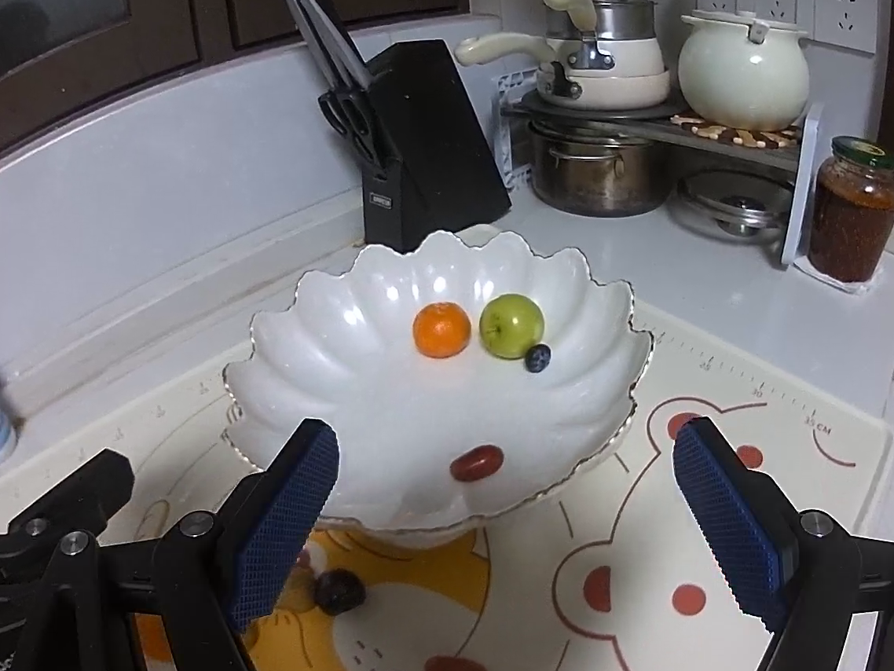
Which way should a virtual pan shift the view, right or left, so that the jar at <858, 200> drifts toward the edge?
Left.
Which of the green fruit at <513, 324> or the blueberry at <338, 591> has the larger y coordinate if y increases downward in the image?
The blueberry.
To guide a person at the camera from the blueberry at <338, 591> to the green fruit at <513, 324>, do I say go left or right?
Right.
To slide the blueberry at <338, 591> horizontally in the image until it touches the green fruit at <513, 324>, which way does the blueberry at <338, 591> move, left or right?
Right.
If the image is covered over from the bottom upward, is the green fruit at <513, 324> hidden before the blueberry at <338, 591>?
No.
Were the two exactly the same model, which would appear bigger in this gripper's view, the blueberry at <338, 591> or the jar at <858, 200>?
The blueberry.
